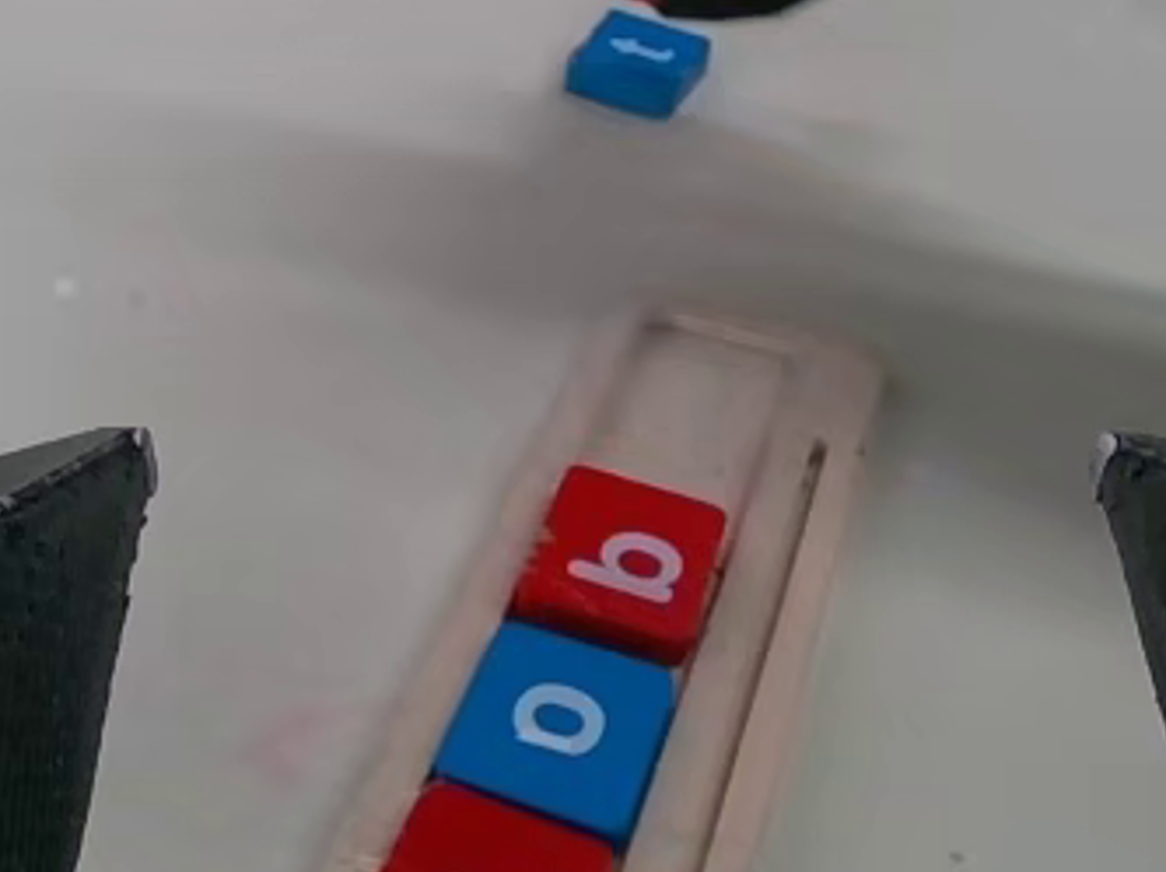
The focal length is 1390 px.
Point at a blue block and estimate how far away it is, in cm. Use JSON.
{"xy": [558, 723], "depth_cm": 21.4}
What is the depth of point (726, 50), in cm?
37.9
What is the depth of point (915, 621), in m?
0.24
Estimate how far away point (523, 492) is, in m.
0.25
